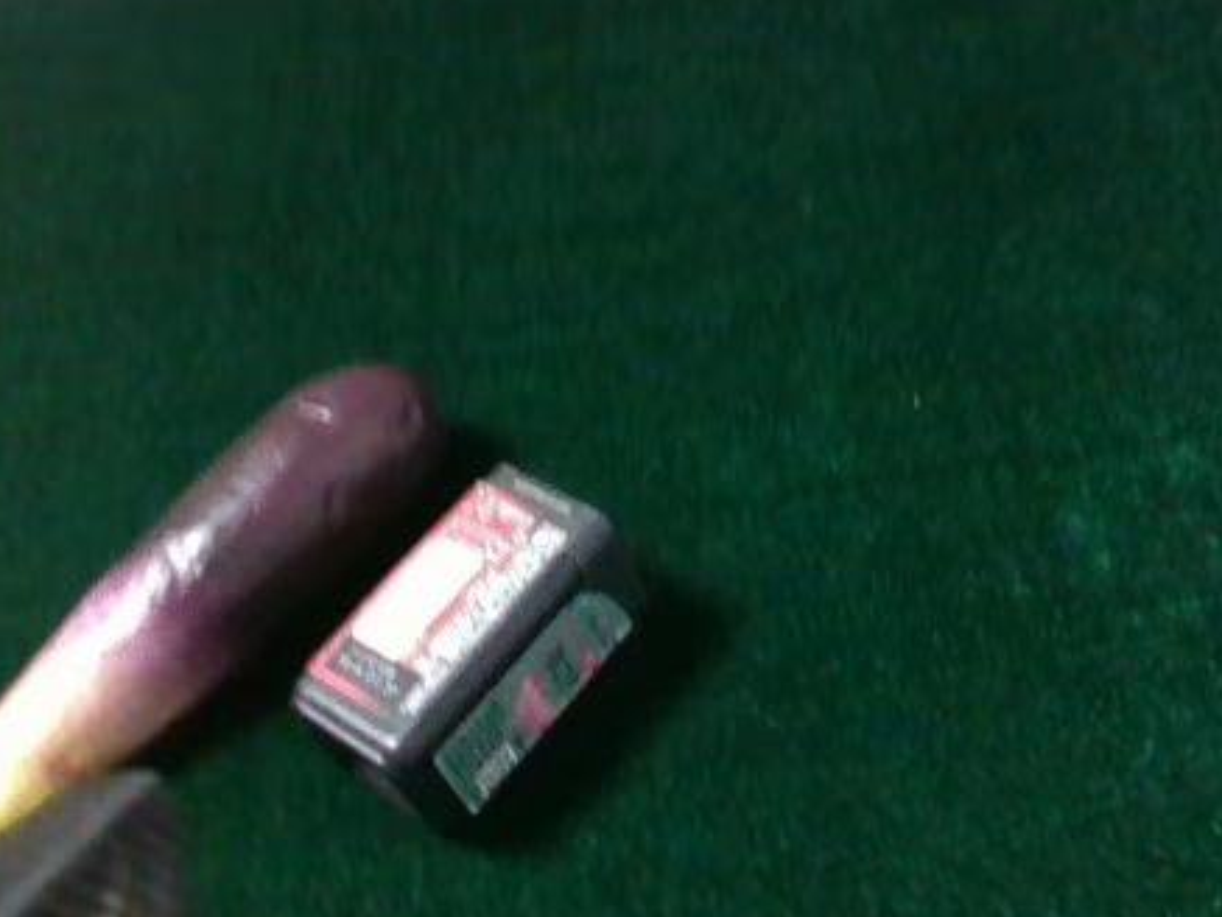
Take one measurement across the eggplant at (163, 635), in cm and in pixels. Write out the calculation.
Real size ≈ 3.8 cm
Edge pixels: (106, 575), (212, 686)
Size in pixels = sqrt((212 - 106)^2 + (686 - 575)^2) = 153 px
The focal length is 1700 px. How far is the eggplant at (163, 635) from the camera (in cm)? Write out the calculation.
Depth = focal length * real size / size in pixels = 1700 * 3.8 / 153 = 42.2 cm
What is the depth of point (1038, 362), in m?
0.489
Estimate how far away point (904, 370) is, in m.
0.493
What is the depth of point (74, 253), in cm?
55.3
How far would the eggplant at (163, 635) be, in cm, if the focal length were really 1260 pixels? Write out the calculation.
Depth = focal length * real size / size in pixels = 1260 * 3.8 / 153 = 31.3 cm
